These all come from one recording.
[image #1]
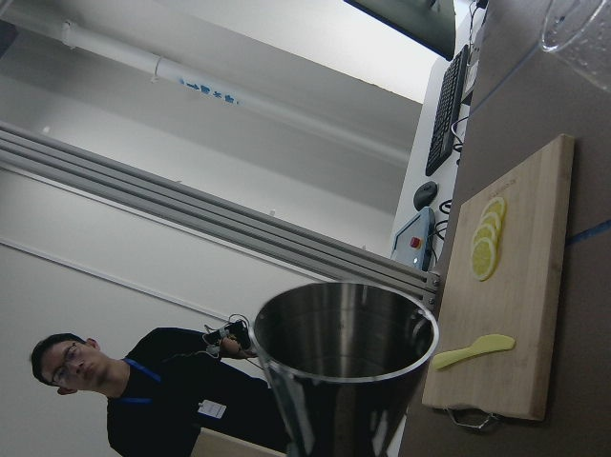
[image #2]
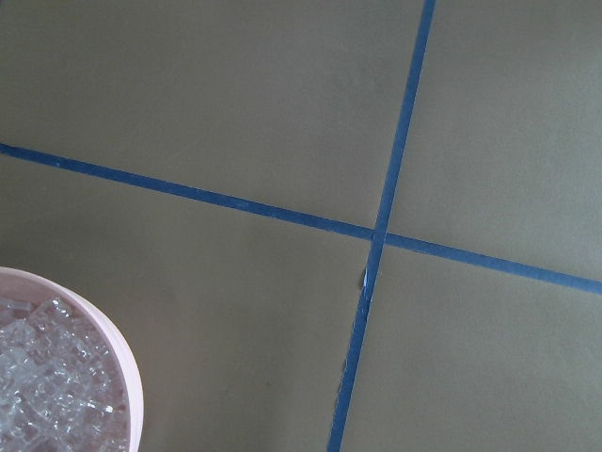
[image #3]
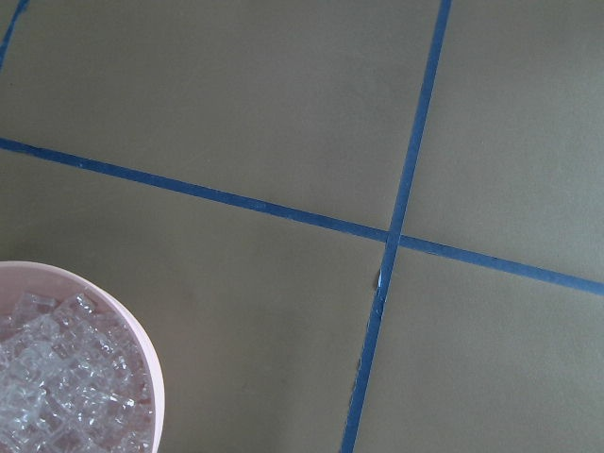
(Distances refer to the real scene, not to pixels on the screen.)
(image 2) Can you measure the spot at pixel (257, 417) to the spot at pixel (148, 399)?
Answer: 9.0 centimetres
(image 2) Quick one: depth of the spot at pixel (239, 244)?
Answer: 37.3 centimetres
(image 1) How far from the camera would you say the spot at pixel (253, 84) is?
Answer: 276.8 centimetres
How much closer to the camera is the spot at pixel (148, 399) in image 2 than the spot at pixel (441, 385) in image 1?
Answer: 24.8 centimetres
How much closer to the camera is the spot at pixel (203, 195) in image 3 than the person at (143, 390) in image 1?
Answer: 126.8 centimetres
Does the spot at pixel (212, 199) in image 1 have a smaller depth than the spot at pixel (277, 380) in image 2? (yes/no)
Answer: no
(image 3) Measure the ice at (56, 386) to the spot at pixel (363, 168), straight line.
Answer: 29.8 centimetres
